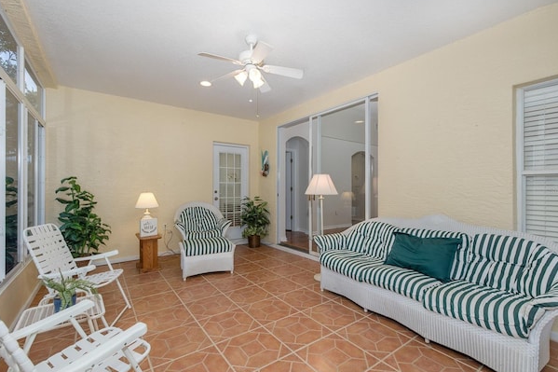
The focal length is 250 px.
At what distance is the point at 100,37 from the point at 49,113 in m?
2.12

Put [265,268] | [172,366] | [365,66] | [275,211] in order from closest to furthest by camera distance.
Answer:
[172,366], [365,66], [265,268], [275,211]

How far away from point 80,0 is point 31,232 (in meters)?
2.12

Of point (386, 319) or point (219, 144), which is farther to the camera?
point (219, 144)

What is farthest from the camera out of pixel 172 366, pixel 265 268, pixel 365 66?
pixel 265 268

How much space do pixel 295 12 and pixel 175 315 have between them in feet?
10.2

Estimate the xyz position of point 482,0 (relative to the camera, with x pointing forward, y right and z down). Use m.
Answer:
(2.10, 1.69, -1.54)

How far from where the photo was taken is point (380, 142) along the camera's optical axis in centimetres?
346

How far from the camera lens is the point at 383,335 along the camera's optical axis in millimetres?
2181

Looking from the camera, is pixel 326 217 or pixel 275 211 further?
pixel 275 211

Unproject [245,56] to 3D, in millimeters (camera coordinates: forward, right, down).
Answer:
(2481, -321, -1250)

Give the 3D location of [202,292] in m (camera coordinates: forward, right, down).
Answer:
(3.14, -0.94, 1.32)

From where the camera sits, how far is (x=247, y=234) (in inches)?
213

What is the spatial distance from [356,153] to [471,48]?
1.93 m

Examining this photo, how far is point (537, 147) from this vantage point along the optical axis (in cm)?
231

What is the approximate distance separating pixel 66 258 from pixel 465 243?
402 centimetres

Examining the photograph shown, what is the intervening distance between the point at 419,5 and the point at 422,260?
225 centimetres

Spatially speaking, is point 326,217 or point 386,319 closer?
point 386,319

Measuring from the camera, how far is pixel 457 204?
2.69 m

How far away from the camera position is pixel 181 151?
504 centimetres

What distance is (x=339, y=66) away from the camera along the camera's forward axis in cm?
328

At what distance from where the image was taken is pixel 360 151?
4022mm

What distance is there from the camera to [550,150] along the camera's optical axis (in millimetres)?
2250
